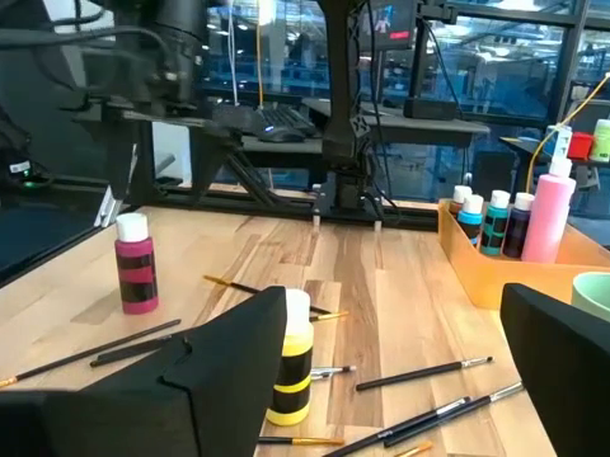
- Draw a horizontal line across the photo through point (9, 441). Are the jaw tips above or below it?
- Above
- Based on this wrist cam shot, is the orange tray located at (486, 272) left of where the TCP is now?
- No
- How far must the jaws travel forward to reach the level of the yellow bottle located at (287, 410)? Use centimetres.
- ~13.6 cm
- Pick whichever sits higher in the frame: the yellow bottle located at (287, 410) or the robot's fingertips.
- The robot's fingertips
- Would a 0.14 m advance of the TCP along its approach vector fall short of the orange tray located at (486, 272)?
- Yes
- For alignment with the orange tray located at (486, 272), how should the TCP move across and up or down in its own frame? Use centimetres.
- Right: 13.1 cm, down: 15.9 cm
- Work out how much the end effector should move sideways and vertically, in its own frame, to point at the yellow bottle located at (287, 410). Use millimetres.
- Left: 65 mm, down: 173 mm
